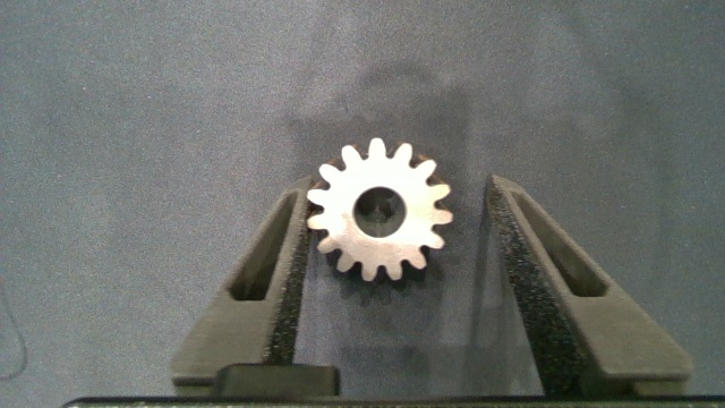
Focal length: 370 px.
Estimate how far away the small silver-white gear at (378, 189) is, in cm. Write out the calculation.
True size ≈ 3.7 cm
Opposite edges: (376, 138), (381, 265)
Size in pixels = √((381 - 376)² + (265 - 138)²) = 127 px
Distance = focal length · true size / size in pixels = 370 · 3.7 / 127 = 10.8 cm
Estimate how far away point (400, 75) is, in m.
0.123
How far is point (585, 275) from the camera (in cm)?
8.5
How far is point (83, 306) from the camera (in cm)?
14.0
